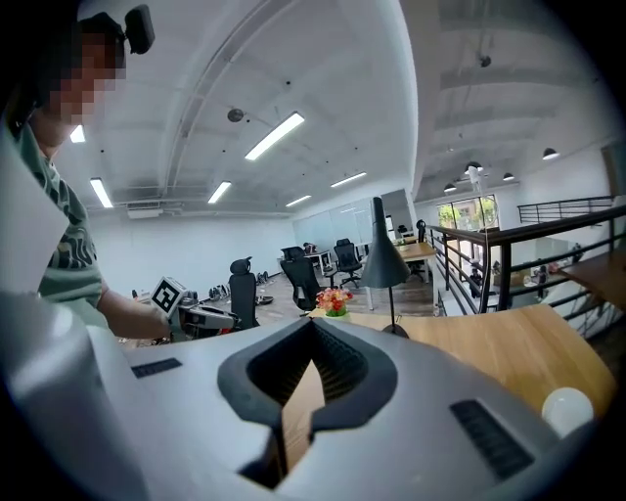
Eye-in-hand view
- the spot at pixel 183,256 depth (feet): 12
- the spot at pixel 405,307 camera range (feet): 6
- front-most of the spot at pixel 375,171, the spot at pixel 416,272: spot at pixel 416,272
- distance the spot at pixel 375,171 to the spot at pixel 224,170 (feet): 16
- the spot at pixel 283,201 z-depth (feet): 22
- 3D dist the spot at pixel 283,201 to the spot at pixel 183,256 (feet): 15
